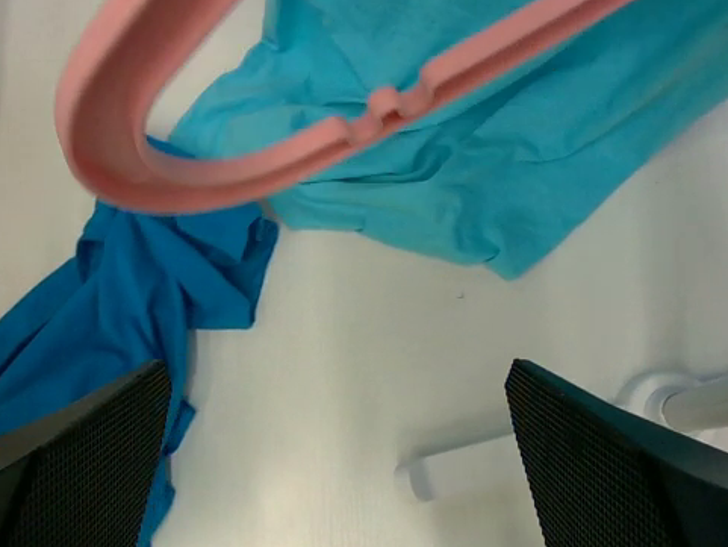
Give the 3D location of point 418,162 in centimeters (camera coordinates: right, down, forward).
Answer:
(4.1, -8.4, 45.8)

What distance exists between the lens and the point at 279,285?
0.48 meters

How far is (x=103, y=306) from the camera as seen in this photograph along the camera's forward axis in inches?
17.83

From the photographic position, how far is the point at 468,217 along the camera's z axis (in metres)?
0.44

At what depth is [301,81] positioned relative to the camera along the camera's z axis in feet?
1.65

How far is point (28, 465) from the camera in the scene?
0.08 meters

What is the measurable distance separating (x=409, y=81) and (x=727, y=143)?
0.785 feet

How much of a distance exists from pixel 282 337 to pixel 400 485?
143mm

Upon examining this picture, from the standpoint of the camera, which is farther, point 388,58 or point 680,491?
point 388,58

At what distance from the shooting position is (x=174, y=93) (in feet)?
1.76

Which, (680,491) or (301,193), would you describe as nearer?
(680,491)

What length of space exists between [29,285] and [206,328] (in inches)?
7.27

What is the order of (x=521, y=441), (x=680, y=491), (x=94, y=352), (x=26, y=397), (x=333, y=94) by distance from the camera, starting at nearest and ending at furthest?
(x=680, y=491)
(x=521, y=441)
(x=26, y=397)
(x=94, y=352)
(x=333, y=94)

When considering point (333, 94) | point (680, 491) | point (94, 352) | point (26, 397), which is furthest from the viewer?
point (333, 94)

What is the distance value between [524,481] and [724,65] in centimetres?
32.7

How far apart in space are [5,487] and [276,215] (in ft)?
1.37

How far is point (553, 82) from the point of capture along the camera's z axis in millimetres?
431

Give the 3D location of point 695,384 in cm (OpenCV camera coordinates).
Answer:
(21.6, 7.2, 38.9)

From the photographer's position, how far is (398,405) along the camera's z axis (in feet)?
1.44

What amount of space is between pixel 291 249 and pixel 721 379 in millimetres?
308

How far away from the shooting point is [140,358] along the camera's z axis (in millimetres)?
439

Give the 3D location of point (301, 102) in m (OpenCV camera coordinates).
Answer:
(-0.051, -0.138, 0.482)

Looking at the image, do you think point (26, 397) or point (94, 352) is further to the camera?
point (94, 352)
